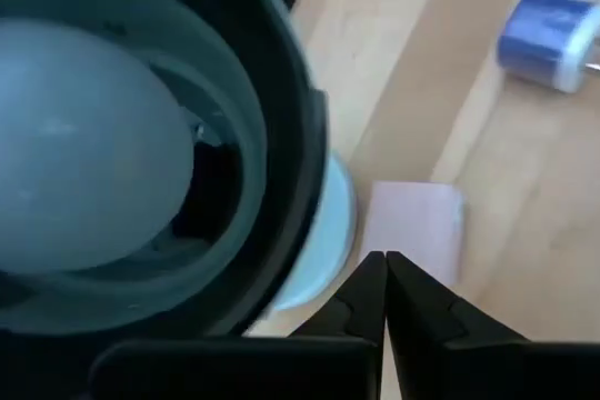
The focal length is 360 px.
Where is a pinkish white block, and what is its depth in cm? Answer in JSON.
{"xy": [417, 226], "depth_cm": 15.6}
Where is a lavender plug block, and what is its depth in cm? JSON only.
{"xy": [552, 49], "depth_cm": 14.4}
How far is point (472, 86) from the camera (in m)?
0.185
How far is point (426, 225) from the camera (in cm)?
15.5
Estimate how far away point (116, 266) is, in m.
0.094
